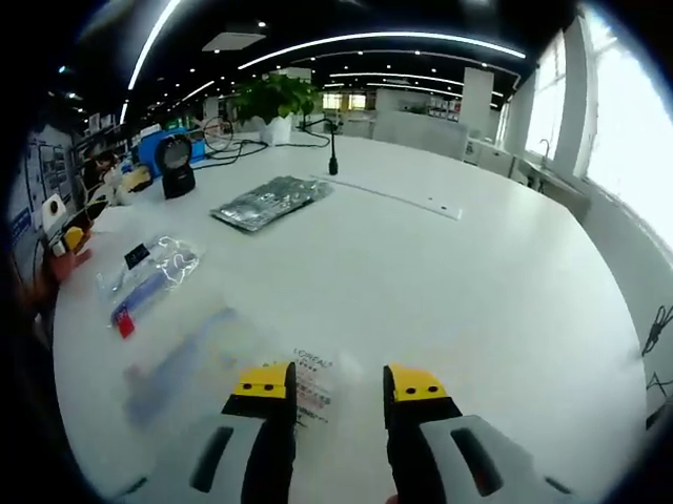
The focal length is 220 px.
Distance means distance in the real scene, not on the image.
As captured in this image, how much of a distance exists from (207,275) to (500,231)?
0.404m

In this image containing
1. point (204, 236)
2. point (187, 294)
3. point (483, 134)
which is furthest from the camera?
point (483, 134)

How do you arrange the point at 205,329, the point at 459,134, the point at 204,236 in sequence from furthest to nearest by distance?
the point at 459,134 → the point at 204,236 → the point at 205,329

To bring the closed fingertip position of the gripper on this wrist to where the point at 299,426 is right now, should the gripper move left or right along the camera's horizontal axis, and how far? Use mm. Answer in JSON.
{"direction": "left", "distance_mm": 40}

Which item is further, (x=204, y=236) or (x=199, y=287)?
(x=204, y=236)

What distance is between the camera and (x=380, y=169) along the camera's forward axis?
0.486 m

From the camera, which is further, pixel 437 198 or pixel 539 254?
pixel 437 198

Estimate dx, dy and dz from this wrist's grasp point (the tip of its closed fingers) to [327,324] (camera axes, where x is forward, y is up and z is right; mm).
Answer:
(33, 6, -28)

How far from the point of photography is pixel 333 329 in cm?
15.8

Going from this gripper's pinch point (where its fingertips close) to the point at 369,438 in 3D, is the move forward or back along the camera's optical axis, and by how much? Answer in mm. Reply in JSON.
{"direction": "back", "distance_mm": 31}

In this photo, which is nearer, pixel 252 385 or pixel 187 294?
pixel 252 385

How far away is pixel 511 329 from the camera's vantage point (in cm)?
15.6

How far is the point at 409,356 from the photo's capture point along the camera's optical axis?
0.142 m

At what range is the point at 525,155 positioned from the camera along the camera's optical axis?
7.960 ft

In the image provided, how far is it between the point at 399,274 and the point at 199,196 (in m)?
0.393

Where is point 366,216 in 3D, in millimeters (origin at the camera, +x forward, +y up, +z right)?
(296, 57, 23)

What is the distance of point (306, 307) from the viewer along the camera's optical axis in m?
0.172

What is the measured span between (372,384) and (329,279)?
0.102 metres

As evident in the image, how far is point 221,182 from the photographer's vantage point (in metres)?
0.409

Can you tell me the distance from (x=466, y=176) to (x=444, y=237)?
1.303ft

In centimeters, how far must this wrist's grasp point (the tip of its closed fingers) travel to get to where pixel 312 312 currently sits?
5.9

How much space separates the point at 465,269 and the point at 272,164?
19.53 inches

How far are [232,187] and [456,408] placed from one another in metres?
0.462

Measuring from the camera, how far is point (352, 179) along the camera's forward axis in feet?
1.372

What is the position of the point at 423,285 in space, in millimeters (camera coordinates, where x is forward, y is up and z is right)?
(199, -24, 69)

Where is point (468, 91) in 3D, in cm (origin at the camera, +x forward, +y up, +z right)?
(328.2, 363.2, 257.6)

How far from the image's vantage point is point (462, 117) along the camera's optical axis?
3.667 m
